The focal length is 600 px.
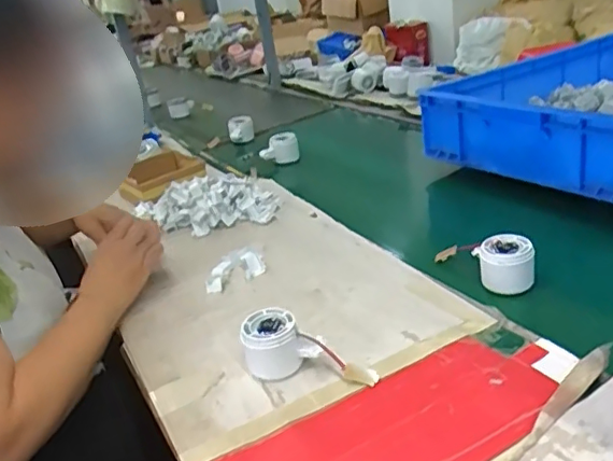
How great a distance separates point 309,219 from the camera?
3.105 ft

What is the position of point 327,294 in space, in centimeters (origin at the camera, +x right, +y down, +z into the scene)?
(2.6, 8.0, 74.9)

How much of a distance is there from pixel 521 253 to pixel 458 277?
11.7 cm

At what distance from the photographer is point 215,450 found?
20.58 inches

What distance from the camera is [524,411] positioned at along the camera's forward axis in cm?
50.5

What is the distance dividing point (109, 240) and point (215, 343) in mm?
207

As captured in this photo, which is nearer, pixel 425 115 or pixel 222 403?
pixel 222 403

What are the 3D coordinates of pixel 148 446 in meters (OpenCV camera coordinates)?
(-0.180, 0.246, 0.684)

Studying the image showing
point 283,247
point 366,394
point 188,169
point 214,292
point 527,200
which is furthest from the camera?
point 188,169

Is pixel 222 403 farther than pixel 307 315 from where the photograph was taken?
No

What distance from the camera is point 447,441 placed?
0.493m

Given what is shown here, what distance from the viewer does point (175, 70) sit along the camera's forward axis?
2.529 meters

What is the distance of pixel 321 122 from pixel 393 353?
1.014 meters

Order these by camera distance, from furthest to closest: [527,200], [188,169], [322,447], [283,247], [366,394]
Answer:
[188,169] > [527,200] > [283,247] > [366,394] > [322,447]

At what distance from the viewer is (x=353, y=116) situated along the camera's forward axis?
1.574 m

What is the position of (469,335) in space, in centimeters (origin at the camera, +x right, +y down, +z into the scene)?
(16.7, 10.7, 61.5)

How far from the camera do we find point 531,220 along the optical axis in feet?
3.222

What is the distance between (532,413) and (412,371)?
0.118 metres

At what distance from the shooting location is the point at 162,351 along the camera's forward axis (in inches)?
26.24

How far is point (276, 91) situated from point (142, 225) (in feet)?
3.816

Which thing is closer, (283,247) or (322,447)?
(322,447)

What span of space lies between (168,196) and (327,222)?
0.917 feet

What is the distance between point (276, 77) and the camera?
1953 mm
